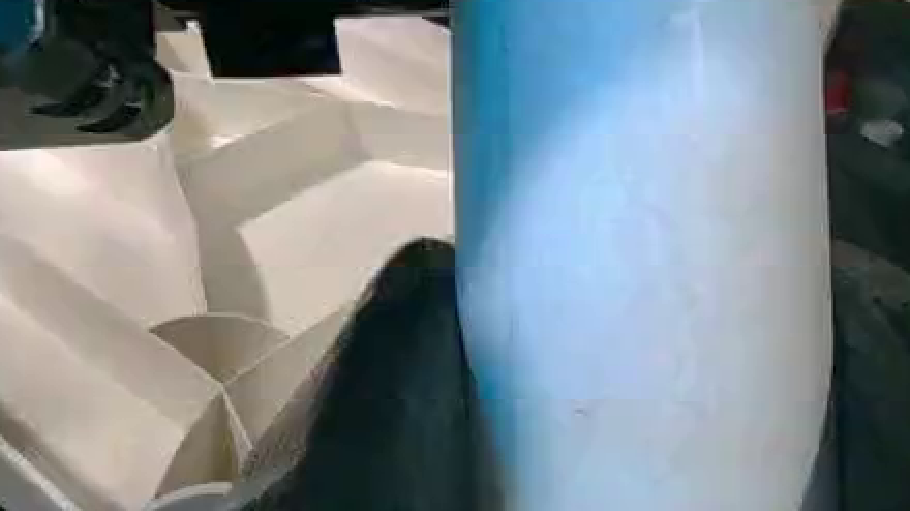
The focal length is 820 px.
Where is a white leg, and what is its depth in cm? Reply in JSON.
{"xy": [642, 236], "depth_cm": 7.7}
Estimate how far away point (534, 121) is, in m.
0.08
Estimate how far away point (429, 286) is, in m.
0.09
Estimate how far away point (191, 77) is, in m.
0.35
